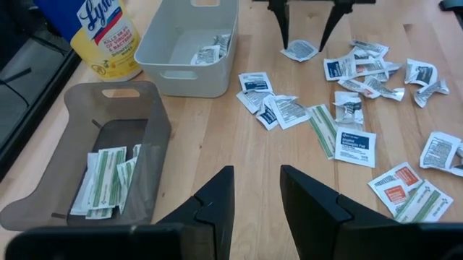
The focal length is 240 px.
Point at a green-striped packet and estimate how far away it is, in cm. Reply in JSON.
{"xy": [322, 122], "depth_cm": 34.5}
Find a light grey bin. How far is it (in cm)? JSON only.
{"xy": [187, 24], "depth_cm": 47.8}
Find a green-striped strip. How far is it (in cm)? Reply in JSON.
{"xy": [420, 217], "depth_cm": 26.4}
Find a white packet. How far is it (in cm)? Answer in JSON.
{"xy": [425, 92], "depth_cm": 34.6}
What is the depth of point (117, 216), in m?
0.30
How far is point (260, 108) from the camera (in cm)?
36.8
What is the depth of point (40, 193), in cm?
28.2
